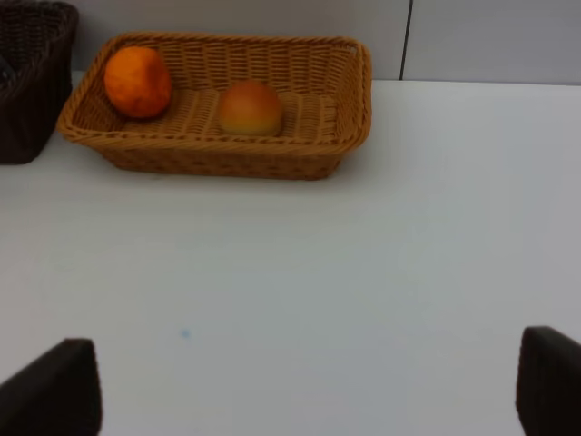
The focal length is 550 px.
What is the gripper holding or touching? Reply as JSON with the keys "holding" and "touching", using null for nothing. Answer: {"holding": null, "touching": null}
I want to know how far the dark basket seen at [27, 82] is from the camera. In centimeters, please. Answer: about 52.1 cm
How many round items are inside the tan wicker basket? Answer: There are two round items in the tan wicker basket.
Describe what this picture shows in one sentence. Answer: A tan wicker basket holding an orange fruit and a round golden-brown item sits on a white tabletop, with part of a dark basket at the left and dark gripper fingers at the bottom corners.
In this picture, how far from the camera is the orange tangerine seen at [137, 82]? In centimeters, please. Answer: about 56.4 cm
